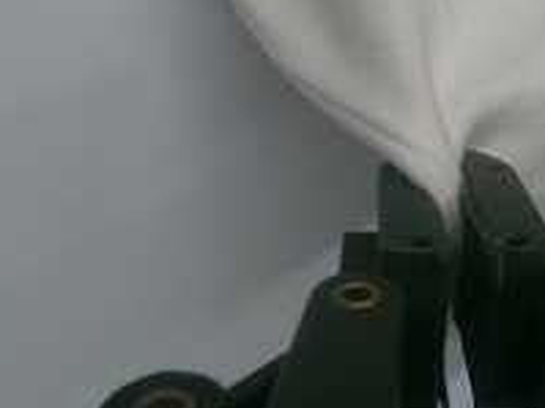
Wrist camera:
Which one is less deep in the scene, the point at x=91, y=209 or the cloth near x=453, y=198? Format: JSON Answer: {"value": "cloth near x=453, y=198"}
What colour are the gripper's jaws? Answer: The jaws are black.
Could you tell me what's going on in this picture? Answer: A dark robot gripper is pinching a piece of pale fabric in front of a plain greyish surface.
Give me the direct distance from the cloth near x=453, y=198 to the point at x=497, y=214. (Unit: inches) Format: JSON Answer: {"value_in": 0.4}
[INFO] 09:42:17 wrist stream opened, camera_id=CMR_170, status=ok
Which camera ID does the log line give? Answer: CMR_170
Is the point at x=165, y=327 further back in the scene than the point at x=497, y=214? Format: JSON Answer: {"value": true}
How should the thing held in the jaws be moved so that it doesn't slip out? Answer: Lift slowly, keeping the grip firm.
